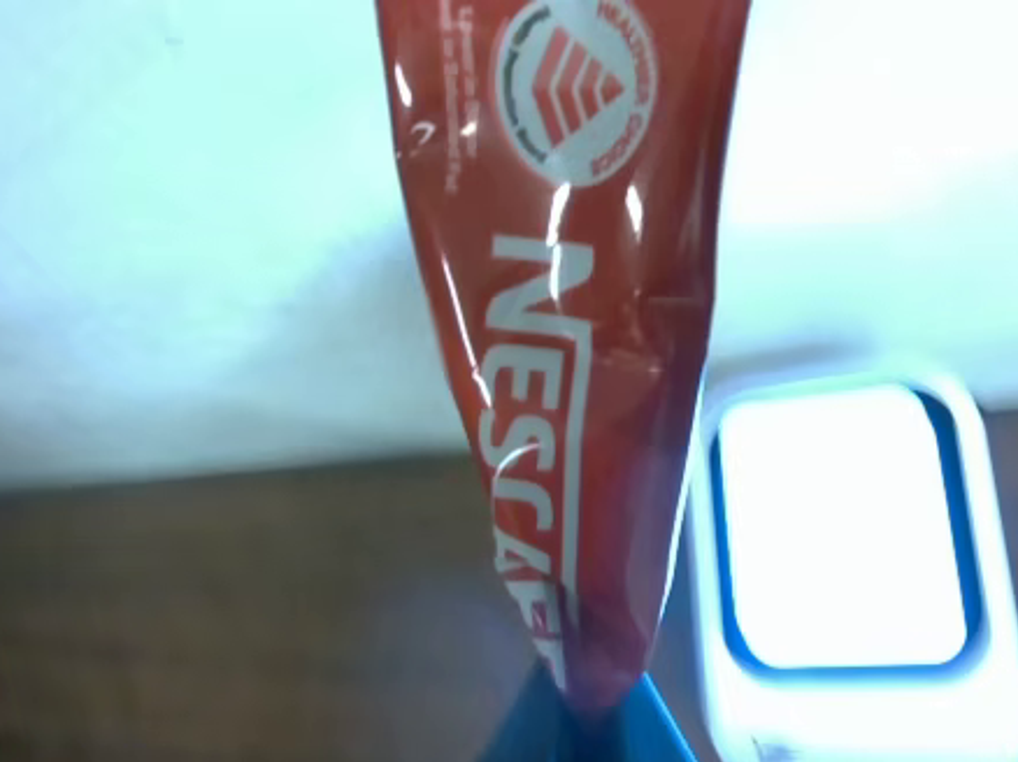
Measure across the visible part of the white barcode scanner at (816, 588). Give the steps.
Real size: about 8.7 cm
Opposite edges: (695, 599), (1008, 573)
Size in the image = sqrt((1008 - 695)^2 + (599 - 573)^2) = 314 px
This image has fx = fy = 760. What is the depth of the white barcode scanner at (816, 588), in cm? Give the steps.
Distance from the camera = focal length * real size / size in the image = 760 * 8.7 / 314 = 21.1 cm
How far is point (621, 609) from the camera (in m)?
0.080
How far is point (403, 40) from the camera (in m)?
0.072
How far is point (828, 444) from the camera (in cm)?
22.9
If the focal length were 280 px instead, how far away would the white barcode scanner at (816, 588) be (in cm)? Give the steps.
Distance from the camera = focal length * real size / size in the image = 280 * 8.7 / 314 = 7.8 cm
